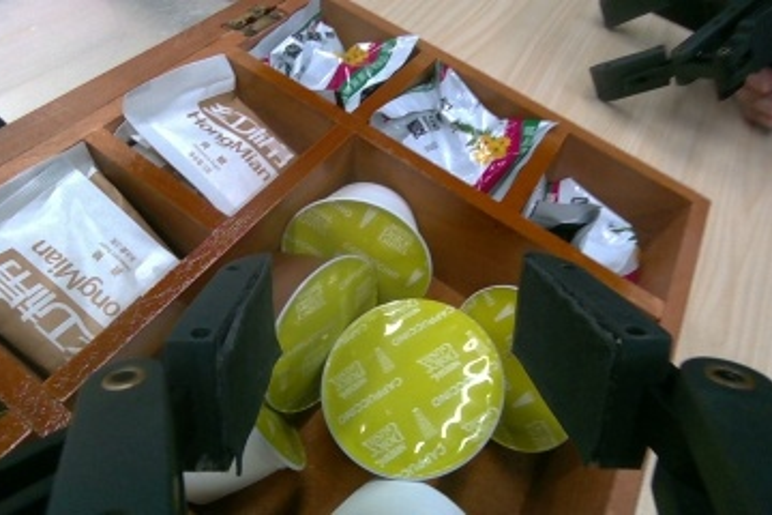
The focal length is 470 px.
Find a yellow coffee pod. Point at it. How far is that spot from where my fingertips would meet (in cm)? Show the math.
Where the fingertips would meet: at (391, 288), depth ≈ 11.4 cm
Yellow coffee pod: at (412, 372), depth ≈ 13.6 cm
Ahead = object depth - fingertip depth = 13.6 - 11.4 = 2.2 cm
Right of the fingertips ≈ 0.8 cm
Down from the fingertips ≈ 2.6 cm
Straight-line distance = √(ahead² + right² + down²) = √(2.2² + 0.8² + 2.6²) = 3.5 cm
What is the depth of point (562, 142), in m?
0.185
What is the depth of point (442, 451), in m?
0.124
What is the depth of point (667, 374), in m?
0.067
